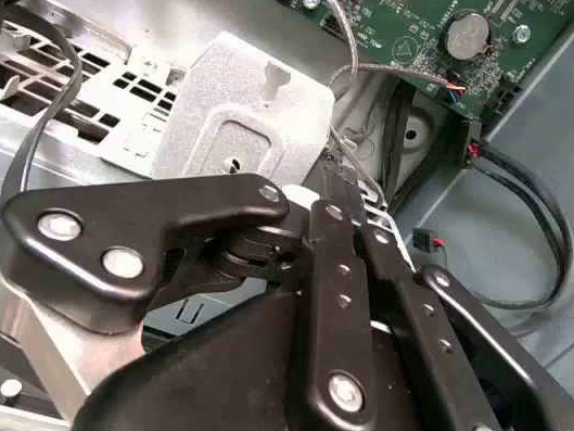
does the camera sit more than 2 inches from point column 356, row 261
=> Yes.
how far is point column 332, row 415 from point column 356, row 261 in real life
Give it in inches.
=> About 2 inches.
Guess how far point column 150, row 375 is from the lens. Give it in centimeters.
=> About 6 centimeters.
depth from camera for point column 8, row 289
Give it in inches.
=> About 3 inches.
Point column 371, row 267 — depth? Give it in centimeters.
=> About 12 centimeters.
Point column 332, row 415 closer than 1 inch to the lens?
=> No.
